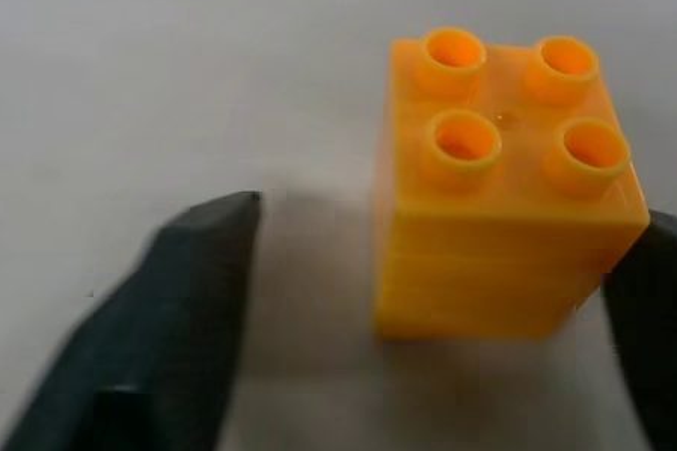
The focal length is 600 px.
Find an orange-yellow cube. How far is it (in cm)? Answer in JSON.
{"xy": [508, 199], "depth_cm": 7.5}
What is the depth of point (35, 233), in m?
0.103
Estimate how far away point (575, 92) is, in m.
0.084
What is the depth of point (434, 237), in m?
0.075
